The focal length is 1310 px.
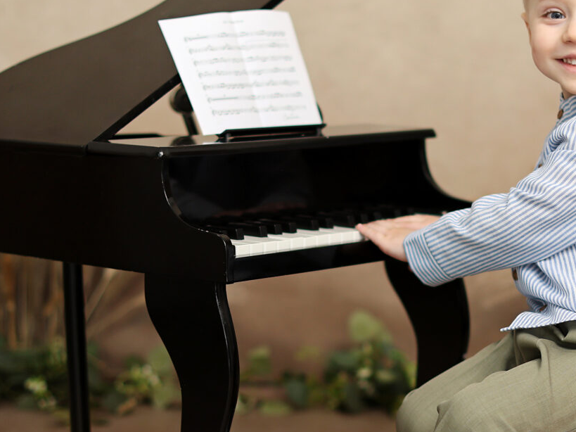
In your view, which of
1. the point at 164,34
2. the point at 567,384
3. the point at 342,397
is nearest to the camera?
the point at 567,384

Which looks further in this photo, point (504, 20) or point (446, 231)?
point (504, 20)

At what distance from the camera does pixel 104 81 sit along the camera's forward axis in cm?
286

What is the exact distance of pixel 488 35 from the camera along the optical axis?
4675 mm

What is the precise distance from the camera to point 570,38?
244 centimetres

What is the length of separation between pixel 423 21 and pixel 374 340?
1.15 metres

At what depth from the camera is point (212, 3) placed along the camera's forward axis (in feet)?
10.0

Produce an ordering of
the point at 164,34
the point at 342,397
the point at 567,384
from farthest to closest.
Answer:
the point at 342,397 > the point at 164,34 > the point at 567,384

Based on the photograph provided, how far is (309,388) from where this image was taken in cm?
455

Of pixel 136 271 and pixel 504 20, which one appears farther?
pixel 504 20

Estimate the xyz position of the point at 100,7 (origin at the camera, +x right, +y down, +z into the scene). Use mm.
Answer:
(-672, -748, 4747)

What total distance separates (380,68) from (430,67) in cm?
18

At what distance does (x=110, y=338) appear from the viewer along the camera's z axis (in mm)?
4828

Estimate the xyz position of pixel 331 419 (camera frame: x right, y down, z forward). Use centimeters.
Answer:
(15, 67, 433)

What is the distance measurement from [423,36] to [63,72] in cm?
200

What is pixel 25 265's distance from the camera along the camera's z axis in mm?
4649

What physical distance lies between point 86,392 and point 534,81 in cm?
218

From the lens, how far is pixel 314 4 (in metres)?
4.70

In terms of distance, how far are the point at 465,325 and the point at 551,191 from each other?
877 mm

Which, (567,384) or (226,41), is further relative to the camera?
(226,41)

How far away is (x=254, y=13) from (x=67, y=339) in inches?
35.7

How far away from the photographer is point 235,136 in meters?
2.92

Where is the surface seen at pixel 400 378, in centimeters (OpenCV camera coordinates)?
(39, 56, 447)
